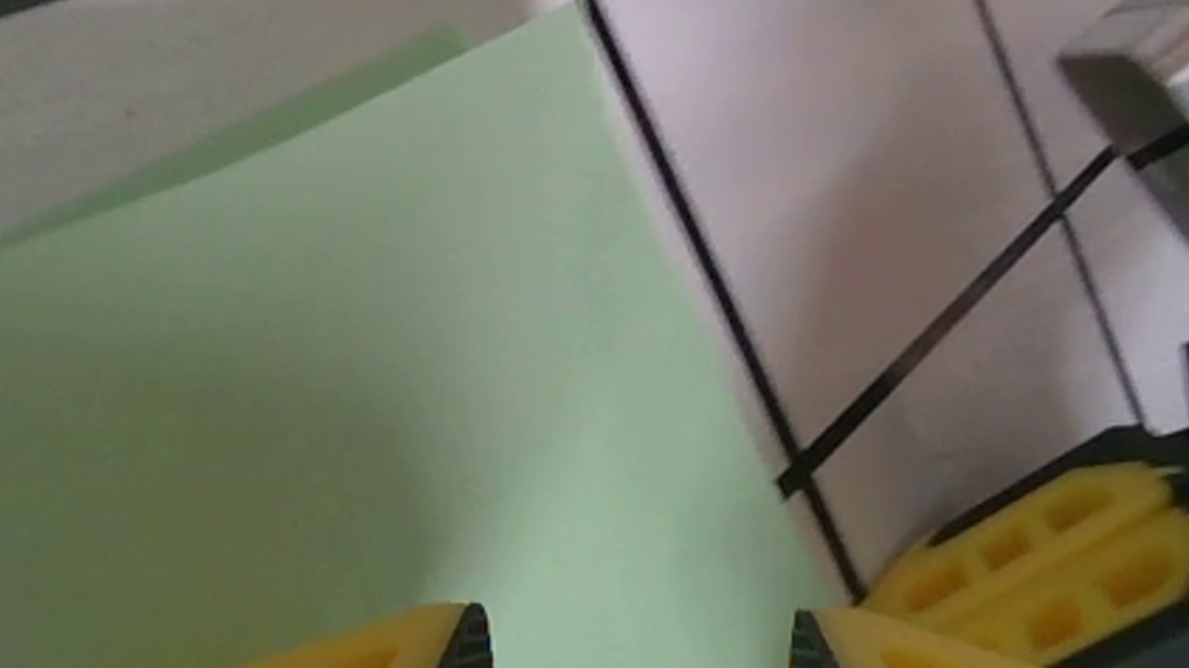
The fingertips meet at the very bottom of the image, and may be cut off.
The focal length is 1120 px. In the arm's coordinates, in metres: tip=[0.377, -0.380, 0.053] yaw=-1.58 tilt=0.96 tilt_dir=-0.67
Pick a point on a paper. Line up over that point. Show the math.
Paper: pixel (390, 365)
Going straight down, the gripper lands at: (393, 624)
Gap right in the image ≈ -0.002 m
Gap up in the image ≈ 0.029 m
Image right, in the arm's axes = (cos(yaw), sin(yaw)) = (cos(-1.58), sin(-1.58)) = (-0.009, -1.000)
Image up, in the arm's axes = (-sin(yaw), cos(yaw)) = (1.000, -0.009)
Move = gap right * image right + gap up * image up = -0.002 * (-0.009, -1.000) + 0.029 * (1.000, -0.009) = (0.029, 0.002) m
Target = tip + move = (0.377, -0.380) + (0.029, 0.002) = (0.406, -0.378) m
Distance to move = sqrt(0.029^2 + 0.002^2) = 0.029 m
Already lined up (within 0.02 m)? 0.029 >= 0.02, so no
